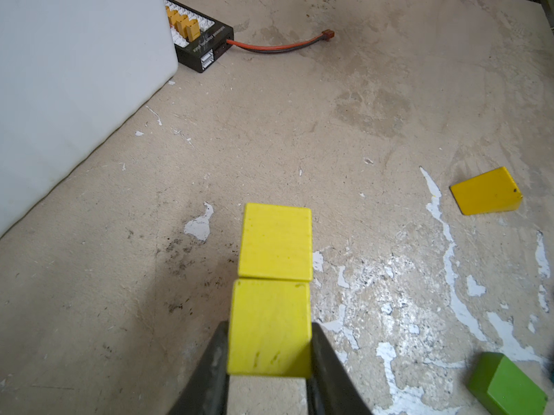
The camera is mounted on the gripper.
Give me the range from the camera to the spot at (x=321, y=67). Use centimeters. 29
So how far away from us is the spot at (x=220, y=185) in this picture, in centimeters? 21
As seen in the photo, which lies farther from the camera: the spot at (x=175, y=232) or the spot at (x=545, y=210)? spot at (x=545, y=210)
What's the spatial distance between the spot at (x=238, y=253) and the spot at (x=505, y=355), in centimeters? 19
What's the depth to the spot at (x=238, y=253), in centimeters? 18
Roughly how far is the spot at (x=175, y=232) from the spot at (x=545, y=210) in the actual scene, in centimeters? 34
